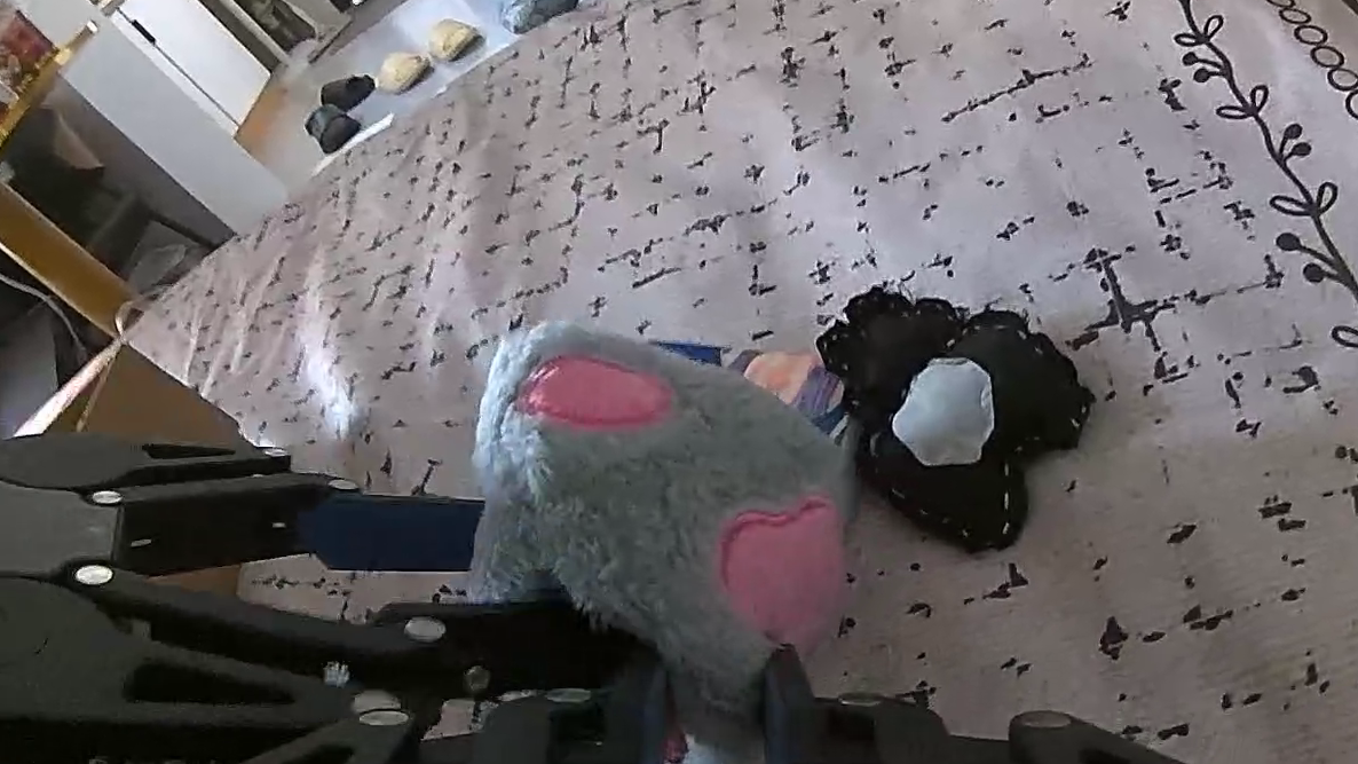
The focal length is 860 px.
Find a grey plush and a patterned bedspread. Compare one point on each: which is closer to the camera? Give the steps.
Grey plush: pixel (661, 490), depth ≈ 13.7 cm
Patterned bedspread: pixel (1039, 158), depth ≈ 23.1 cm
Depths: 13.7 < 23.1
Closer: grey plush
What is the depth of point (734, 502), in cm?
14.0
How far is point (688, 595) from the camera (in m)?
0.131
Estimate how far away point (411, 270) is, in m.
0.409
